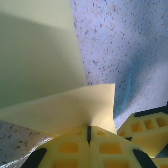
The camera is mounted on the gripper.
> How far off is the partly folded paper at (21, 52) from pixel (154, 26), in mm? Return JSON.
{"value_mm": 185}
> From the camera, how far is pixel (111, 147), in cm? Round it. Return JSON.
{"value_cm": 7}
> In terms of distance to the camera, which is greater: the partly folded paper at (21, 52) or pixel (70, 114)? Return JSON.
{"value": "pixel (70, 114)"}
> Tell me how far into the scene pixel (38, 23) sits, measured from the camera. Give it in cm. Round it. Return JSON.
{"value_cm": 6}
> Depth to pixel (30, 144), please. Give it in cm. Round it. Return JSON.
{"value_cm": 8}
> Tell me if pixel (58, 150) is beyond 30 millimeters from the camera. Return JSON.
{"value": true}
